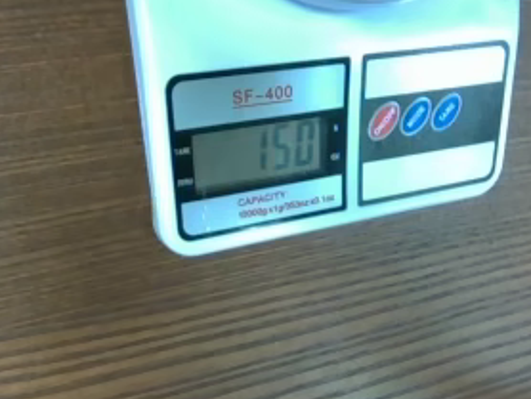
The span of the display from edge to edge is 20 mm.
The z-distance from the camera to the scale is 213 mm.
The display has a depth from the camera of 213 mm.
